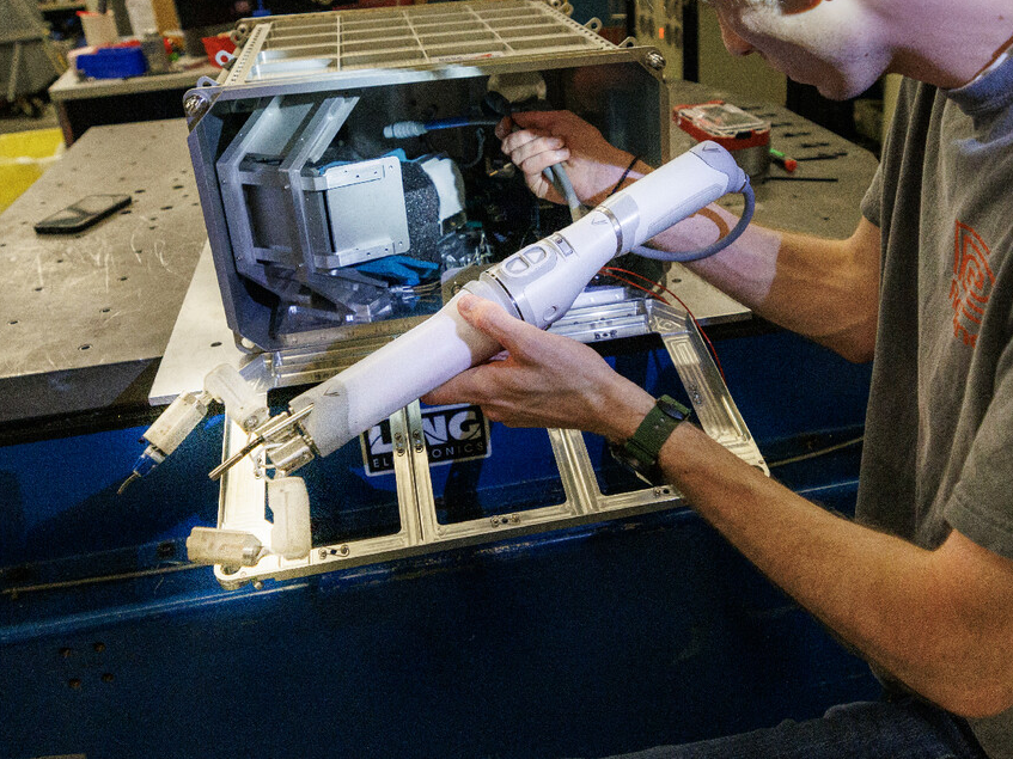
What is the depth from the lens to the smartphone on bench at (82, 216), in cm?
137.7
